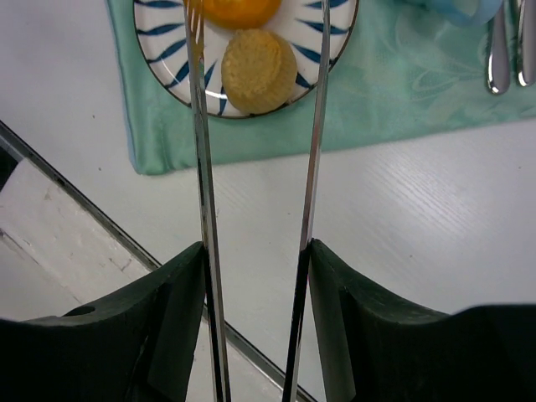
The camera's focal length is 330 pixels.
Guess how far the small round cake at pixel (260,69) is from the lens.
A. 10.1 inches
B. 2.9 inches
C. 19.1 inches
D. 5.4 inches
A. 10.1 inches
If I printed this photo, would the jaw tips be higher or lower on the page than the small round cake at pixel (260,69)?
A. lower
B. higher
A. lower
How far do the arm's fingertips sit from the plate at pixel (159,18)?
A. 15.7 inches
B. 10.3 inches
B. 10.3 inches
